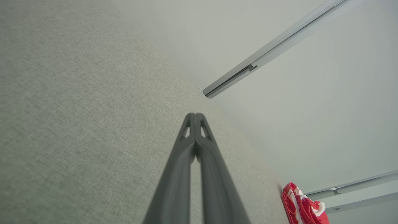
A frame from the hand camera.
| lens-to-garment seen at <303, 206> distance (centimeters) | 43 |
| Distance (the point at <31, 34>, the garment seen at <303, 206>) (centimeters) | 68 |
| depth reading for the point at <91, 196> (centimeters) | 14 |
| est. distance the point at <91, 196> to the point at <200, 29> (centimeters) | 62 |
